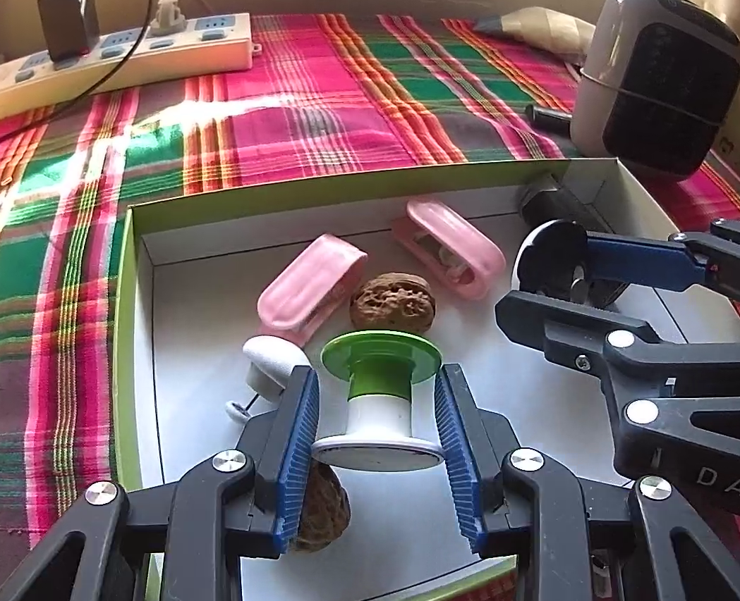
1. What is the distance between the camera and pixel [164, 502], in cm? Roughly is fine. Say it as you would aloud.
Seven centimetres.
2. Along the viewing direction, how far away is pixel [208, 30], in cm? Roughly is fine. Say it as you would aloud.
Twenty-seven centimetres.
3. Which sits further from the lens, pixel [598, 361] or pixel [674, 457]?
Pixel [598, 361].
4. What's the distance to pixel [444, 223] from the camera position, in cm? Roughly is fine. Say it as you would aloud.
Seventeen centimetres.
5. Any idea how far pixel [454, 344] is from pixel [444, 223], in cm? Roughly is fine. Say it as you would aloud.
Five centimetres.
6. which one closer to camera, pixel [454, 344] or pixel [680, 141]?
Pixel [454, 344].
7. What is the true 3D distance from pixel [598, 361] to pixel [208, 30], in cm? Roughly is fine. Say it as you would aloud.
Thirty-three centimetres.
